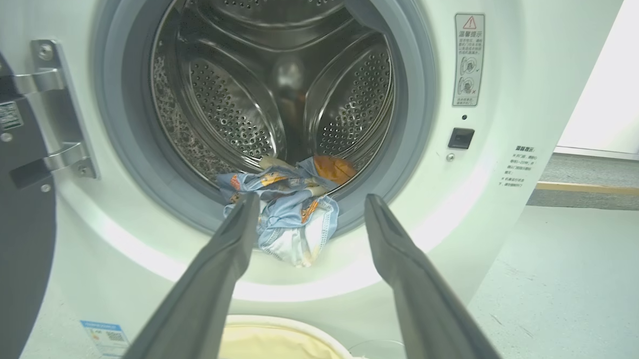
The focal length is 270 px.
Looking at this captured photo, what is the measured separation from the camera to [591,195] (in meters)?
1.073

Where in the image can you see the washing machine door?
(6,200)

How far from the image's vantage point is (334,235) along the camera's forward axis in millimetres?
342

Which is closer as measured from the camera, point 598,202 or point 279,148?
point 279,148

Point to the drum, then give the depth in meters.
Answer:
(289, 91), 0.573 meters

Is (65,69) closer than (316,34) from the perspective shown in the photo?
Yes

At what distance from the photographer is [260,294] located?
37.8cm

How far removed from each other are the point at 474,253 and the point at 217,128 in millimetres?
559

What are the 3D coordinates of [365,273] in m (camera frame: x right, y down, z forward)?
(0.062, 0.127, 0.366)

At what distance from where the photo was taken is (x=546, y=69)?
0.745 ft

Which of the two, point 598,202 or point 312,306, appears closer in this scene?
point 312,306

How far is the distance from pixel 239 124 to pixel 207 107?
7.9cm

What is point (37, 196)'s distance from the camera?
0.230m

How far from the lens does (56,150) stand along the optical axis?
24.9 centimetres

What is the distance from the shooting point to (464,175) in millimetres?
294

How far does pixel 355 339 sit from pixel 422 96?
15.03 inches

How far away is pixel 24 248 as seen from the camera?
0.727 feet

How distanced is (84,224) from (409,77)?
15.26 inches

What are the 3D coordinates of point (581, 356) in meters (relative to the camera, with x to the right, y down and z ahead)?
(0.583, 0.396, 0.568)
